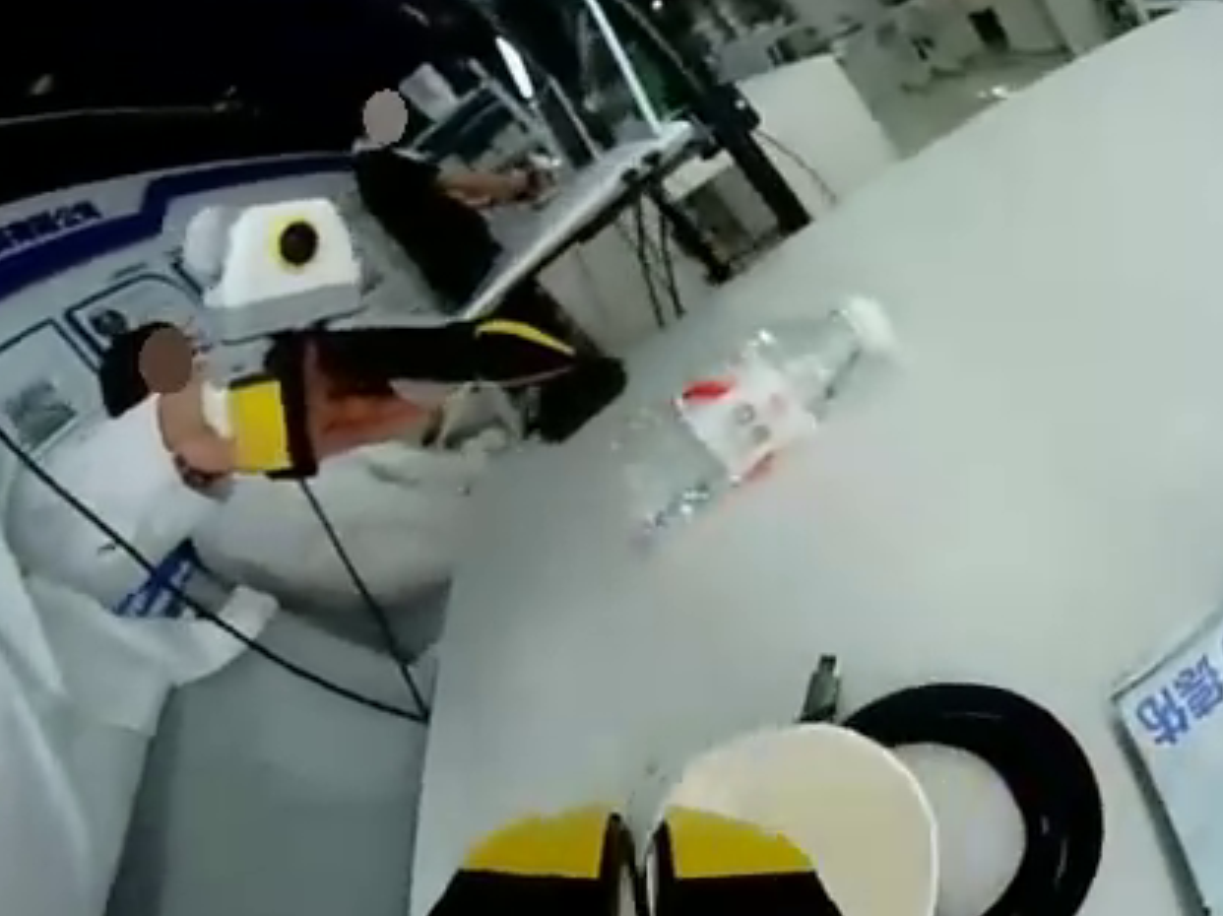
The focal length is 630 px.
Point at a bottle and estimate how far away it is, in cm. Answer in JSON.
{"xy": [695, 444], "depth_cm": 32.3}
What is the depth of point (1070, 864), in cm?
11.1
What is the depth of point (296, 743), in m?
0.34
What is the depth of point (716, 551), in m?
0.31
